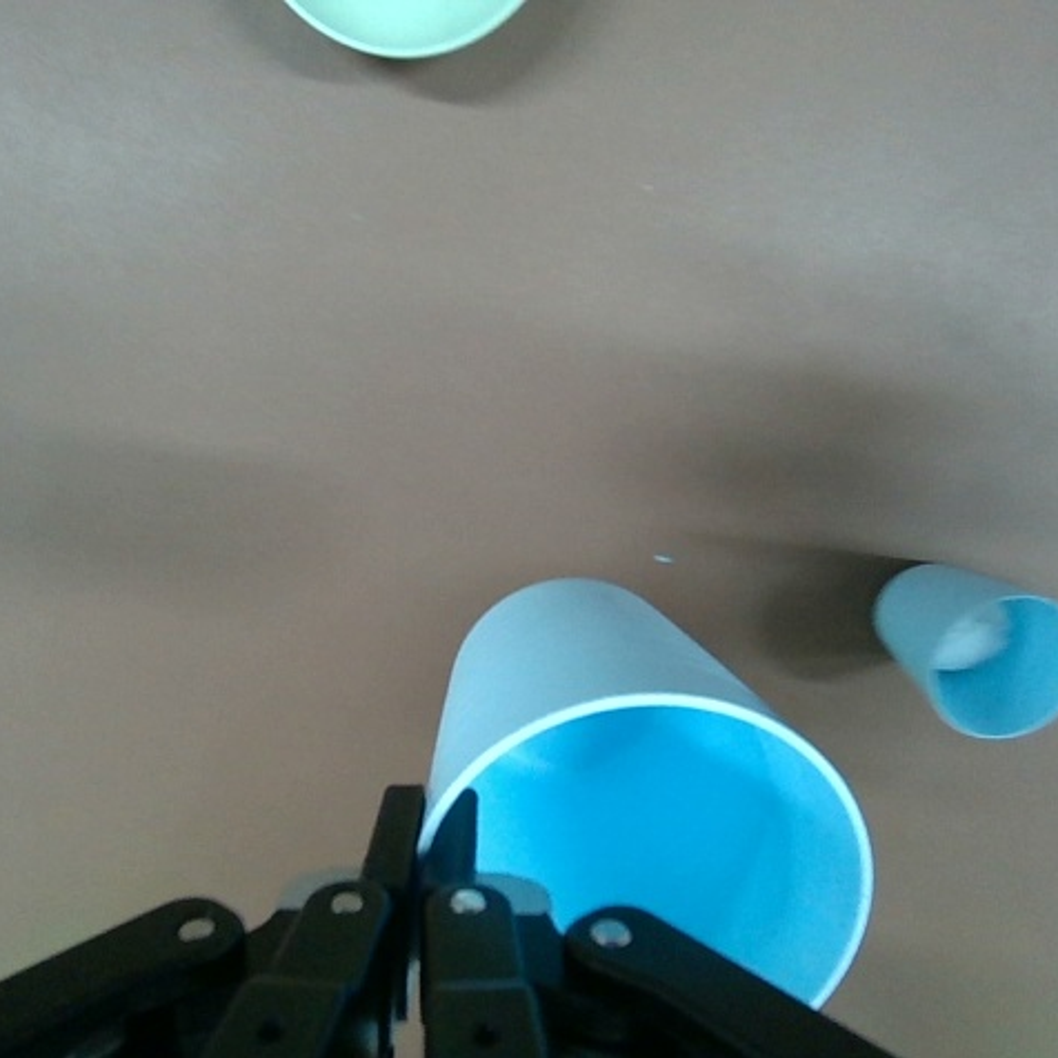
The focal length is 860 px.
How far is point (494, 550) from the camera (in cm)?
47.8
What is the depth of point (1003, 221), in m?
0.434
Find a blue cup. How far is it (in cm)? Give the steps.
Position in the image: (996, 654)
Endpoints: (950, 723), (1002, 583)
Apparent size = √((1002 - 950)² + (723 - 583)²) = 149 px
True size ≈ 7.5 cm
Distance = focal length · true size / apparent size = 860 · 7.5 / 149 = 43.3 cm
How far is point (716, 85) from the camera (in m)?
0.413
